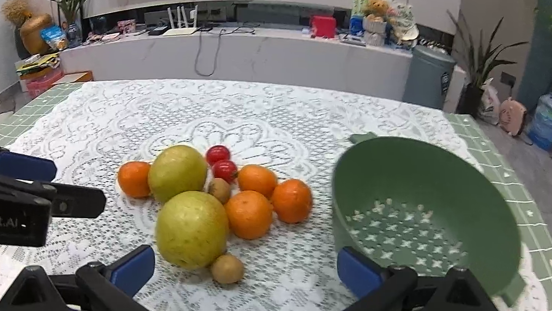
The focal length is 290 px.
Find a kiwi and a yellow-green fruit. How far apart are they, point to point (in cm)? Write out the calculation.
Kiwi: at (226, 268), depth ~ 23.0 cm
Yellow-green fruit: at (190, 232), depth ~ 22.0 cm
Difference in the image plane ~ 4.3 cm
Depth difference = 23.0 - 22.0 = 1.0 cm
Distance = sqrt(difference in the image plane**2 + depth difference**2) = sqrt(4.3**2 + 1.0**2) = 4.4 cm
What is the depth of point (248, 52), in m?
1.52
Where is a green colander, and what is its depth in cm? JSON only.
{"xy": [412, 205], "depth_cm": 29.7}
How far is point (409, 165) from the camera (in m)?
0.28
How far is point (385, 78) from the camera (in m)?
1.45
